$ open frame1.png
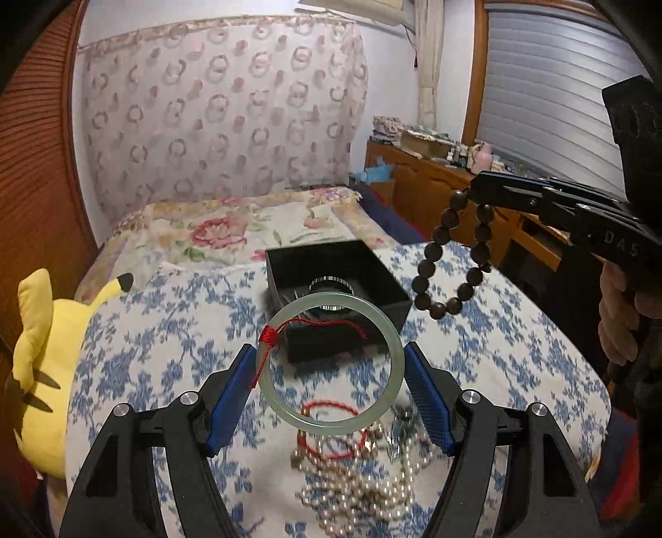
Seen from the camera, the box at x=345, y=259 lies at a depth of 33.6cm.
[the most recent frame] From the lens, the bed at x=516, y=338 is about 28.1cm away.
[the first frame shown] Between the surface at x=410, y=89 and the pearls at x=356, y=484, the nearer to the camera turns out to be the pearls at x=356, y=484.
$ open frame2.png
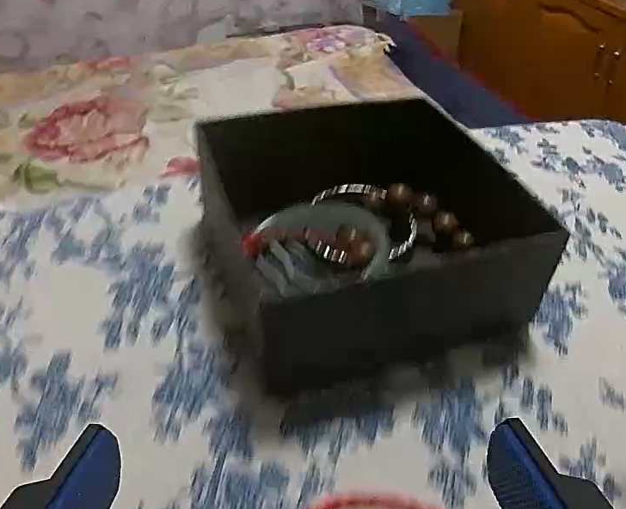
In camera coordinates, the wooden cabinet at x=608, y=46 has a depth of 125.1cm.
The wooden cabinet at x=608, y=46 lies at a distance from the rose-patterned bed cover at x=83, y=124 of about 136.1cm.
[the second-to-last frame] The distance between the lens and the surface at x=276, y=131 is 169.2cm.
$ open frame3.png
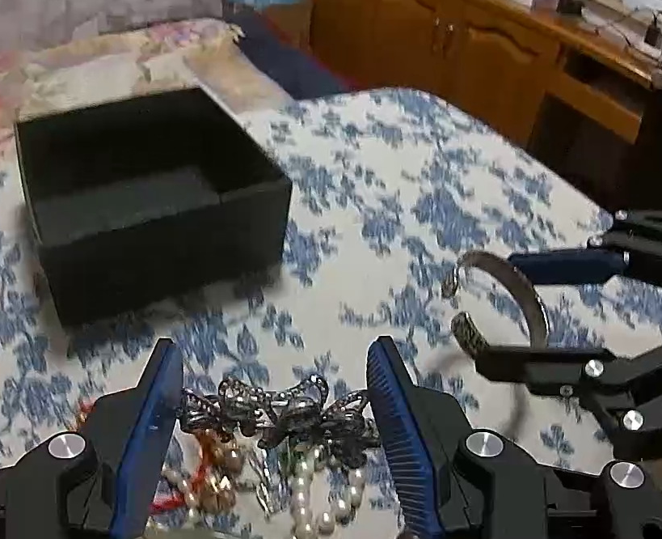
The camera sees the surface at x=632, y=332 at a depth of 28.4cm.
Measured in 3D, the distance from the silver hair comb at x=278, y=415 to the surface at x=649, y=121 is 82.7cm.
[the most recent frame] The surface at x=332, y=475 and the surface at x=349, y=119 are 32.1cm apart.
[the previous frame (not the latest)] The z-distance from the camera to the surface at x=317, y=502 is 16.4cm.
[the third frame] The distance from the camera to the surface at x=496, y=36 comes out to 128.1cm.
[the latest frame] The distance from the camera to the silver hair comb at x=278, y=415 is 14.0cm.
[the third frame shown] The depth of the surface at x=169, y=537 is 14.8cm.
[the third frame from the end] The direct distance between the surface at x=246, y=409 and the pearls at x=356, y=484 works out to 11.3cm.
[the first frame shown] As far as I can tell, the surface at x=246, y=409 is 19.5cm from the camera.
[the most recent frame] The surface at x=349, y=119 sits 43.0cm from the camera.
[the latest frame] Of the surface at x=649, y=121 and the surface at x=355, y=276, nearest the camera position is the surface at x=355, y=276.
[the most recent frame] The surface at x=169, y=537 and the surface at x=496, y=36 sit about 146.8cm from each other.
